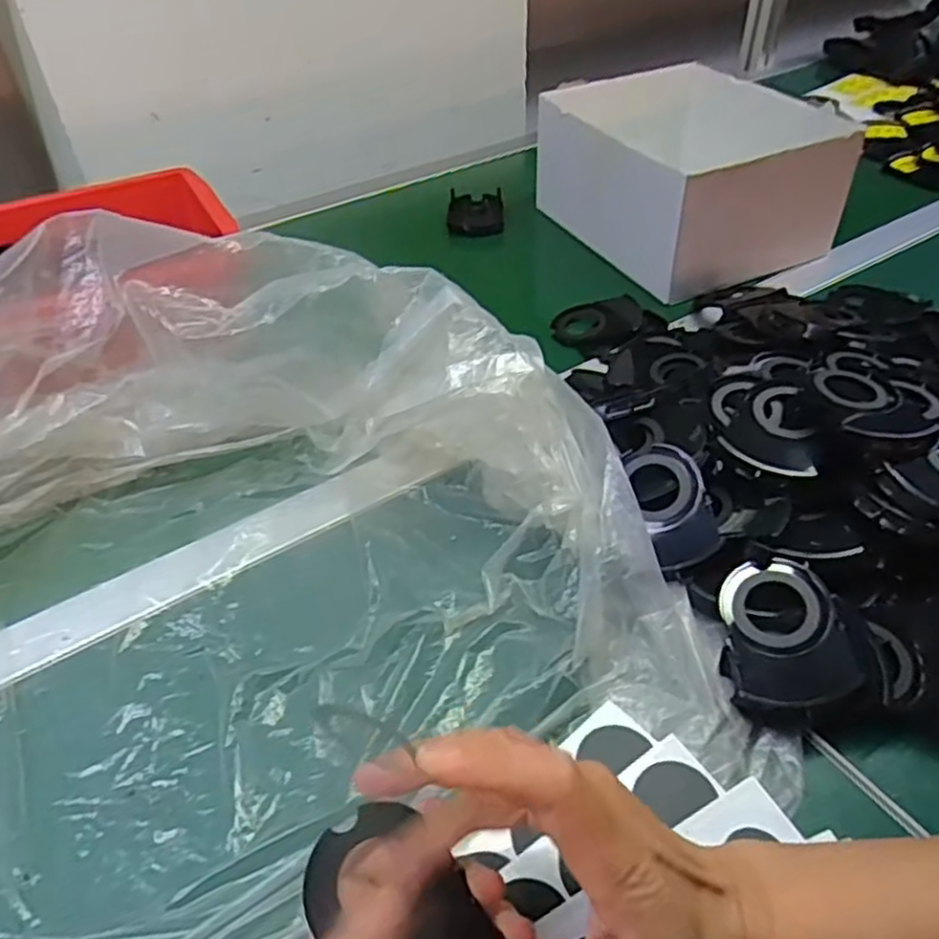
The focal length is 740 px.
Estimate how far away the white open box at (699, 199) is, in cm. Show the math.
Endpoints: (535, 183), (852, 183)
True size ≈ 31.1 cm
Size in the image = 852 - 535 = 317 px
Depth = focal length * true size / size in the image = 740 * 31.1 / 317 = 72.6 cm
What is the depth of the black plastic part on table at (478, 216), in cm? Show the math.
Endpoints: (446, 213), (503, 213)
True size ≈ 6.4 cm
Size in the image = 503 - 446 = 57 px
Depth = focal length * true size / size in the image = 740 * 6.4 / 57 = 83.1 cm
